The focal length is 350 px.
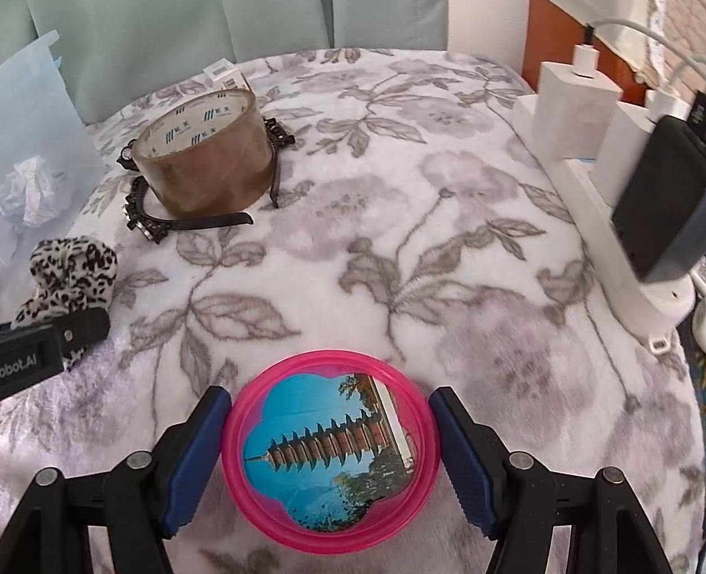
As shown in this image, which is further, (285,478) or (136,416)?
(136,416)

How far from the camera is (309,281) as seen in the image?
0.528 feet

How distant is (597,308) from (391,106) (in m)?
0.210

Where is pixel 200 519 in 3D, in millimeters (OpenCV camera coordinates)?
(-57, 90, 102)

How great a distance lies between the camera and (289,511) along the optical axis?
0.086 meters

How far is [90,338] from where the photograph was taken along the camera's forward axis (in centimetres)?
14.0

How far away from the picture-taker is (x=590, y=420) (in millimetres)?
109

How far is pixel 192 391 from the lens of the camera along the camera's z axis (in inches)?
5.30

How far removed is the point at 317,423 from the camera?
105 mm

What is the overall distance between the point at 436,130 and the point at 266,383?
204mm

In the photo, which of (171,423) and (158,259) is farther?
(158,259)

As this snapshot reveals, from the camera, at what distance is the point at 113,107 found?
35.2 cm

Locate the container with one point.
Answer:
[11,117]

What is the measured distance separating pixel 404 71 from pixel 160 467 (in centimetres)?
36.0

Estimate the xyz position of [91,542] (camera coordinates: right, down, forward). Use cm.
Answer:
(-11.7, 11.7, 9.0)

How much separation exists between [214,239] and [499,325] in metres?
0.155

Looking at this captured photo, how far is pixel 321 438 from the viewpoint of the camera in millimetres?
102

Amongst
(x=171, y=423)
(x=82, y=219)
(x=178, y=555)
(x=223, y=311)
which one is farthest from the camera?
(x=82, y=219)
